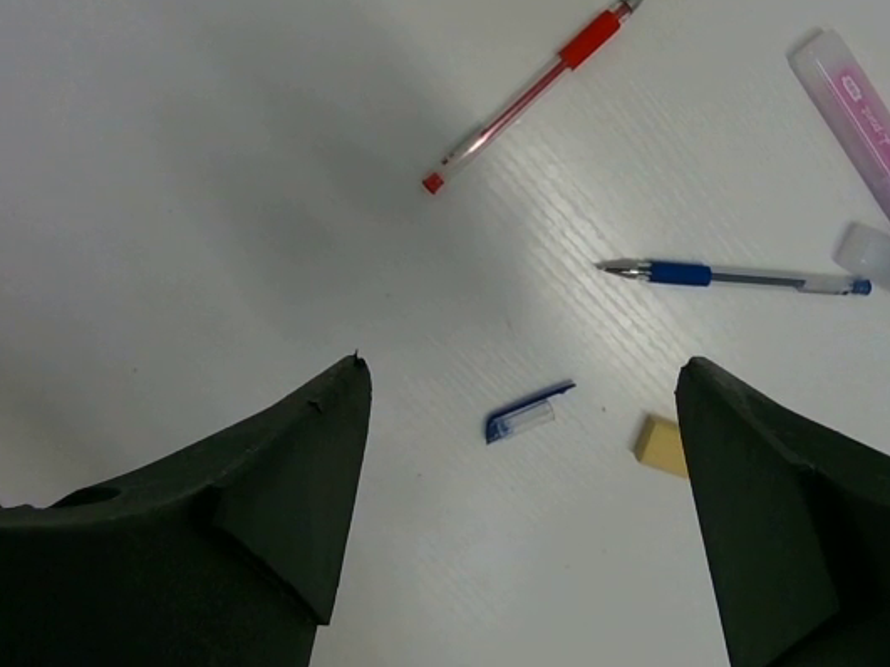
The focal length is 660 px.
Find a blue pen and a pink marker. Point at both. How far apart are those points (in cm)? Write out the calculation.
Blue pen: pixel (671, 274), depth: about 31.3 cm
Pink marker: pixel (823, 64), depth: about 30.5 cm
Difference in the image plane: about 12.0 cm
Depth difference = 31.3 - 30.5 = 0.8 cm
Straight-line distance = sqrt(difference in the image plane^2 + depth difference^2) = sqrt(12.0^2 + 0.8^2) = 12.0 cm
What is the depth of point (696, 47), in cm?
30.4
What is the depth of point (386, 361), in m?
0.31
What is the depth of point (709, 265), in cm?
32.1
